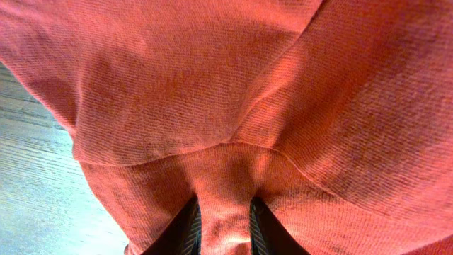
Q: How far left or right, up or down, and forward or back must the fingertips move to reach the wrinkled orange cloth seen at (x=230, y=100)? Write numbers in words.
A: right: zero centimetres; up: five centimetres; back: zero centimetres
